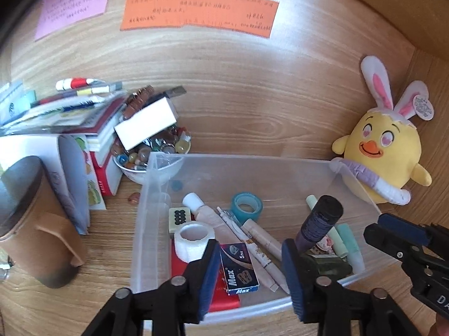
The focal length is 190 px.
Q1. Hey, can you tell me if the teal tape roll is narrower than 2.2 cm? Reply YES or NO.
A1. NO.

Q2. Going by the photo, to move the teal tape roll to where the dark purple tube is, would you go right or left?
A2. Right.

Q3. From the camera's viewpoint, does the teal tape roll sit closer or farther than the dark purple tube?
A3. Farther.

